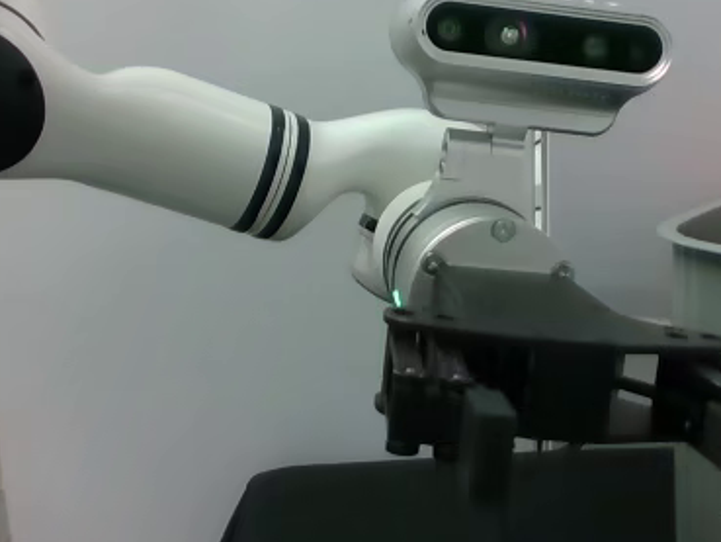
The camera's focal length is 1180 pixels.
Query: What's the z-distance of pixel x=57, y=38 from the camera? Use cm. Digits only.
Result: 76.7
Query: How far does the camera sit from pixel x=67, y=449? Use cm. Digits only.
Result: 84.9
Query: What's the depth to pixel x=256, y=79? Use cm. Digits only.
Result: 75.8
Query: Find the depth of pixel x=405, y=149. Use cm. Digits only.
Result: 50.4
Query: Checking: how far is pixel x=32, y=419 from my camera right now? Use cm. Digits only.
Result: 84.9
Query: If I'm looking through this camera, how far away is pixel x=680, y=460? Use cm. Digits only.
Result: 60.6
Query: Looking at this photo, what's the depth of pixel x=92, y=374? Use cm. Digits only.
Result: 83.8
